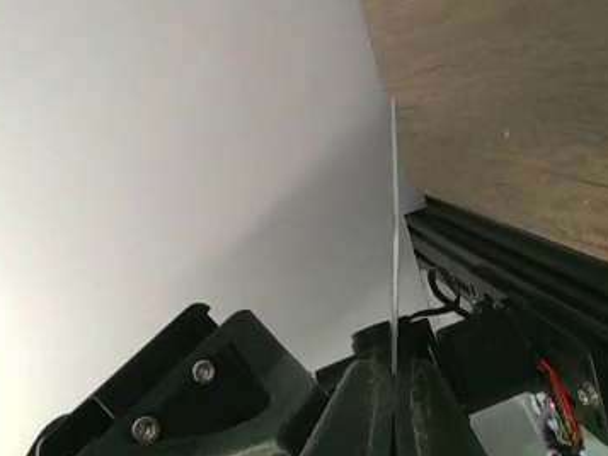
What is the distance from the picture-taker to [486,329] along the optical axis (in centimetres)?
45.7

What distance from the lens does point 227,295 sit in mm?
757

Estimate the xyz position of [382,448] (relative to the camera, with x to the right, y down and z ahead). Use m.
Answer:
(0.009, 0.023, 0.073)

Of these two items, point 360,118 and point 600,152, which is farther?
point 360,118

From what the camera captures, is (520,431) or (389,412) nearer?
(389,412)

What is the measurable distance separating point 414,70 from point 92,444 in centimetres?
44.2

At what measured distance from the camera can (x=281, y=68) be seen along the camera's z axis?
722mm

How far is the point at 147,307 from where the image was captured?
746mm

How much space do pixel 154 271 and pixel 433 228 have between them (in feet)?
0.990

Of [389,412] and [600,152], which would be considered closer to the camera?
[389,412]

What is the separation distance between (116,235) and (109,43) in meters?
0.200

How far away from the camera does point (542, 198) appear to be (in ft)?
1.296

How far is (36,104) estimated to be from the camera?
2.285ft

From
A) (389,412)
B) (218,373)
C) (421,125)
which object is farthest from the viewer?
(421,125)

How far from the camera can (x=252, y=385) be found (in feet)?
0.652

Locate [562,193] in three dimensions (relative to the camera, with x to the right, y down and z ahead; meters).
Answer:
(0.148, -0.020, 0.367)

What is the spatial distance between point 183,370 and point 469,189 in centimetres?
36.7

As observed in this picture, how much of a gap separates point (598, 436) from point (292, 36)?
0.501 m

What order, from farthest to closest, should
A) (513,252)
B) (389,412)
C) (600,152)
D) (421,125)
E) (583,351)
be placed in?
(421,125), (513,252), (583,351), (600,152), (389,412)

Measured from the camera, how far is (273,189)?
29.29 inches

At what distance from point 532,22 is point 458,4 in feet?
0.314

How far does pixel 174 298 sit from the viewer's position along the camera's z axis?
0.748 m

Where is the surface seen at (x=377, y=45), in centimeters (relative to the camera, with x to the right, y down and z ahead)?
(7.4, -18.5, 65.3)
